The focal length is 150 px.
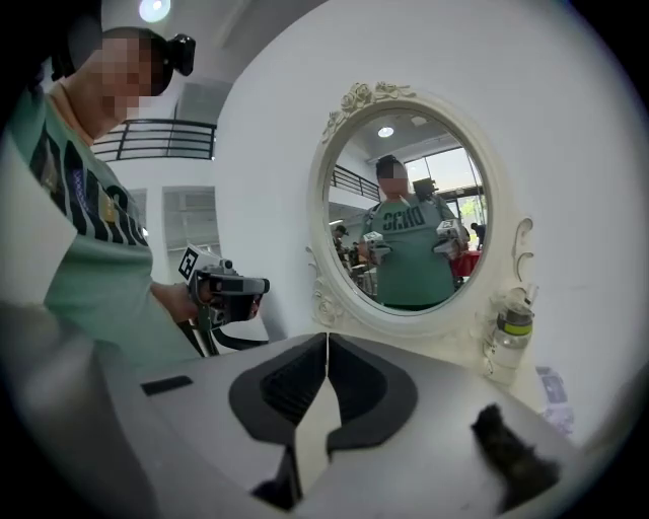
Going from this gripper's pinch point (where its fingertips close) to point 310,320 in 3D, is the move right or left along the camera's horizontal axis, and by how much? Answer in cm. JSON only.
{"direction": "left", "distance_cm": 6.5}

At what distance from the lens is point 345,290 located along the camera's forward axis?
49.0 cm

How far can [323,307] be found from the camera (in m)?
0.552

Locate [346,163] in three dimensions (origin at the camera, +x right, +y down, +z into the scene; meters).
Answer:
(0.059, -0.295, 0.423)

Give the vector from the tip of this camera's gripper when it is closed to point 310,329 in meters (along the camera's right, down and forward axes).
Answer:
(-0.066, 0.265, 0.554)

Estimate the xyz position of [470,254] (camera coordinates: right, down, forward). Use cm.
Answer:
(31.3, -1.1, 26.4)

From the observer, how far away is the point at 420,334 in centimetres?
33.1

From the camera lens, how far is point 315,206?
1.635ft

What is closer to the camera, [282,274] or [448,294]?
[448,294]

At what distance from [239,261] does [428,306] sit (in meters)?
1.389

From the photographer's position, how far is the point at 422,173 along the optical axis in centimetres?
29.8

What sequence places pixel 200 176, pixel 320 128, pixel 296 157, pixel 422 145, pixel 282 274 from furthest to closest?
pixel 200 176, pixel 282 274, pixel 296 157, pixel 320 128, pixel 422 145

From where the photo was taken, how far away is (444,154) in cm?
25.1

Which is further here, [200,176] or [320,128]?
[200,176]

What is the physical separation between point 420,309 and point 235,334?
0.788m

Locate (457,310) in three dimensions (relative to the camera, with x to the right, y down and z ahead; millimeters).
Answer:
(289, 112, 270)

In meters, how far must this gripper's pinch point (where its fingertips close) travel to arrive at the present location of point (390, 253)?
0.346

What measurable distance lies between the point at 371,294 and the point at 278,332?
2.497 feet

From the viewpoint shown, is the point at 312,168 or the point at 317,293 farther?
the point at 317,293

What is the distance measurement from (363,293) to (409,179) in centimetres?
34.4

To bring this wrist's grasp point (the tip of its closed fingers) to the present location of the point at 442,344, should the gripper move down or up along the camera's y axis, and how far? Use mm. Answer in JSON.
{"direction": "down", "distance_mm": 154}

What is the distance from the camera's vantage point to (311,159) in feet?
1.592

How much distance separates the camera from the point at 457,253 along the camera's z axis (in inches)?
11.18

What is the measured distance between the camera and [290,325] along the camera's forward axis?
81.5 centimetres

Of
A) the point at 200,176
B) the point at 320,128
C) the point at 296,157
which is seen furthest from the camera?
the point at 200,176

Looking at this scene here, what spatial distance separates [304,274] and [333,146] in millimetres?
477

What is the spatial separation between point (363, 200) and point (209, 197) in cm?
283.8
